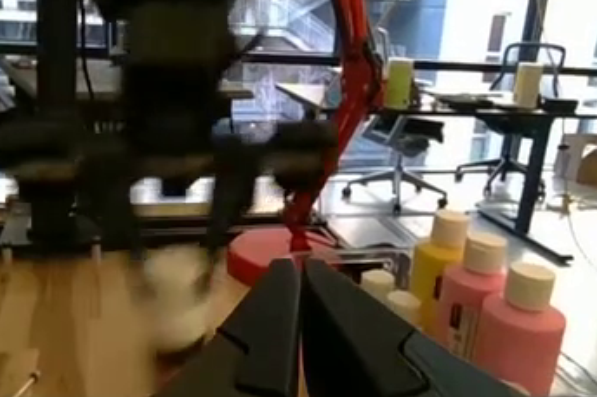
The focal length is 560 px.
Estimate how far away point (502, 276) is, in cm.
38.8
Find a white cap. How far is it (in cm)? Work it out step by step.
Pixel: (528, 292)
Endpoints: (525, 308), (534, 264)
Size in the image = sqrt((534 - 525)^2 + (308 - 264)^2) = 45 px
Actual size ≈ 2.8 cm
Distance from the camera = focal length * actual size / size in the image = 560 * 2.8 / 45 = 34.8 cm
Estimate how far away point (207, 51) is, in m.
0.29
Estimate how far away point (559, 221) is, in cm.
347.1
